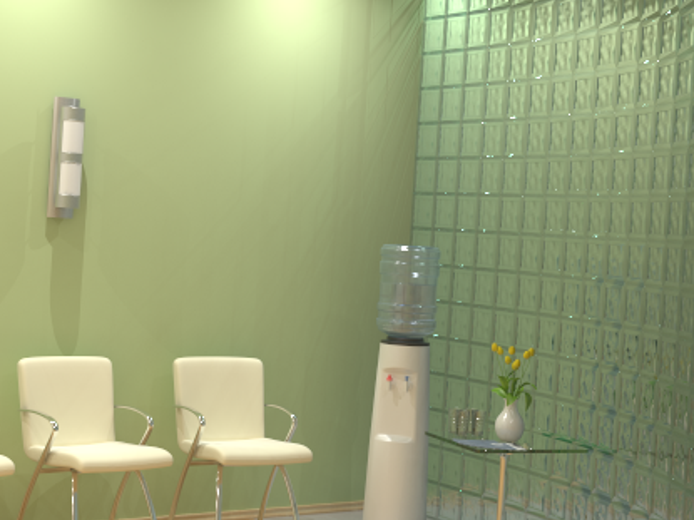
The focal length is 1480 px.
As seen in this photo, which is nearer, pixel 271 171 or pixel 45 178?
pixel 45 178

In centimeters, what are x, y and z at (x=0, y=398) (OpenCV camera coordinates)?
(-164, 66, 709)

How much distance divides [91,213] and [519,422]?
2316 millimetres

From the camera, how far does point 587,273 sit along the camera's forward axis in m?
7.08

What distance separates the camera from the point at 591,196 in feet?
23.2

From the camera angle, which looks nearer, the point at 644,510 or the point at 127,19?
the point at 644,510

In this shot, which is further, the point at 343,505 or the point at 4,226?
the point at 343,505

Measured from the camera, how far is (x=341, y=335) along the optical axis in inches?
324

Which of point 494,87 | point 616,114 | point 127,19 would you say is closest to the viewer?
point 616,114

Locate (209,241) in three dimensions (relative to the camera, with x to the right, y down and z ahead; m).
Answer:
(-0.71, -0.10, 7.71)

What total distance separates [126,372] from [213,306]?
1.92ft

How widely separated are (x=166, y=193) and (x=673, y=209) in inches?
103

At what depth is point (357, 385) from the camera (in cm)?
832

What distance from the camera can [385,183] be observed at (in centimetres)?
837

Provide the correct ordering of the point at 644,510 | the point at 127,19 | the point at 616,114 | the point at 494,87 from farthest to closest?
1. the point at 494,87
2. the point at 127,19
3. the point at 616,114
4. the point at 644,510

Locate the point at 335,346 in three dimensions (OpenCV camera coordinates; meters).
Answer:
(-0.06, 0.48, 8.22)

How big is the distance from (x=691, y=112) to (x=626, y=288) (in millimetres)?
957

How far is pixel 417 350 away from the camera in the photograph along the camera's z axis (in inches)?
290

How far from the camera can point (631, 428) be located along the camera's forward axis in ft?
21.7

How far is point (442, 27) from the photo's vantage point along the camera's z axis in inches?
327

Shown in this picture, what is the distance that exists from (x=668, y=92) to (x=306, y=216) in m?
2.35

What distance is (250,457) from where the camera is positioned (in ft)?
23.0

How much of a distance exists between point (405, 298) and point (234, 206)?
43.0 inches
